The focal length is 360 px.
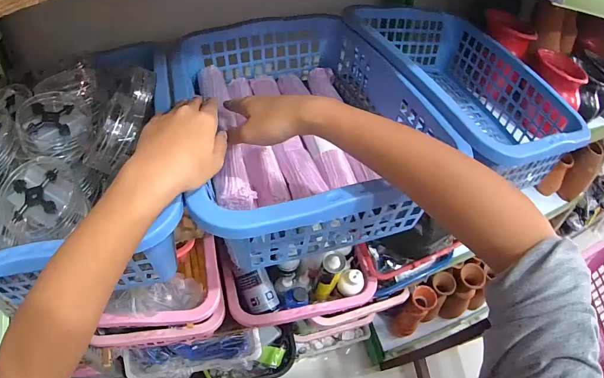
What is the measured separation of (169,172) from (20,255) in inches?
6.70

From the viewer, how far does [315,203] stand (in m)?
0.318

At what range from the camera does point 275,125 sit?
1.065 feet

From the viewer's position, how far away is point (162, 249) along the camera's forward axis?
0.371 metres

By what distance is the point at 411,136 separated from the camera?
271mm

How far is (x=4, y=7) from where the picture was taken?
0.171m

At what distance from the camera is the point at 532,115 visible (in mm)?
568

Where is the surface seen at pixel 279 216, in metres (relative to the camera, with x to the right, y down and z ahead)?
(-0.020, 0.023, 0.312)

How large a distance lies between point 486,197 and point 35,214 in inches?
15.26

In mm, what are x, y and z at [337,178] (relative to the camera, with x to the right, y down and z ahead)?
(45, -14, 468)

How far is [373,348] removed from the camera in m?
1.285

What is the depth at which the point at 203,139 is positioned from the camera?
307 mm

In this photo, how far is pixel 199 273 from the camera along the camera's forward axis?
660 millimetres

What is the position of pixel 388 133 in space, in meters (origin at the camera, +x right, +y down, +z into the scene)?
(0.069, -0.043, 0.278)
